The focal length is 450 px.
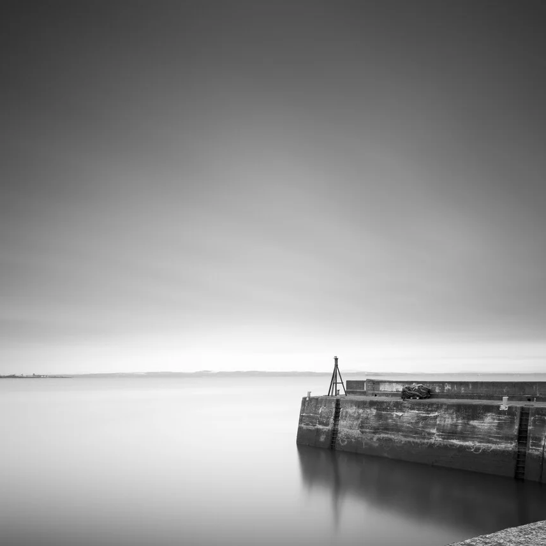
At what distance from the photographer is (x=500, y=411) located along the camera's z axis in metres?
15.9

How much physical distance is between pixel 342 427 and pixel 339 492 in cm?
566

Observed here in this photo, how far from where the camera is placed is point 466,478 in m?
15.9

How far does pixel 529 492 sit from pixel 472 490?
1715mm

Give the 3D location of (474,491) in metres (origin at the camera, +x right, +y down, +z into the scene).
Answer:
(6.61, 7.20, 14.80)

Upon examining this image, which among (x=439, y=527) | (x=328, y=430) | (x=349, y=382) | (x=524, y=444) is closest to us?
(x=439, y=527)

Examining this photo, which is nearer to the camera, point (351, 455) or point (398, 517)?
point (398, 517)

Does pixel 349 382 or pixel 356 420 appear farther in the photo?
pixel 349 382

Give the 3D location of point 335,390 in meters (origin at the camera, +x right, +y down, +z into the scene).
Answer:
(3.48, 6.65, 25.29)

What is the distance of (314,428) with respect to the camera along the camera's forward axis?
79.8 ft

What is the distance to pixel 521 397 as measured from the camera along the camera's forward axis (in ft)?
66.6

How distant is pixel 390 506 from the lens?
47.3 feet

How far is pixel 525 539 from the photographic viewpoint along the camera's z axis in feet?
15.4

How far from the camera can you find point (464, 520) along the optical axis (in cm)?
1270

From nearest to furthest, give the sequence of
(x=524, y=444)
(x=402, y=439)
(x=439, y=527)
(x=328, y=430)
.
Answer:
1. (x=439, y=527)
2. (x=524, y=444)
3. (x=402, y=439)
4. (x=328, y=430)

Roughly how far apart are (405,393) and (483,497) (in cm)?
885

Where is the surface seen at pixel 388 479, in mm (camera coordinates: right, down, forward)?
(4408, 7905, 17215)

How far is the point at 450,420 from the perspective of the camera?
17426 millimetres

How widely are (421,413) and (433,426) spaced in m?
0.69

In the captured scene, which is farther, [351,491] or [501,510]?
[351,491]

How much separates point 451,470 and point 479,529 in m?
4.79

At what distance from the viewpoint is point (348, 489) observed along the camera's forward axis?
16.7 m

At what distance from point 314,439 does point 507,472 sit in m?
11.2
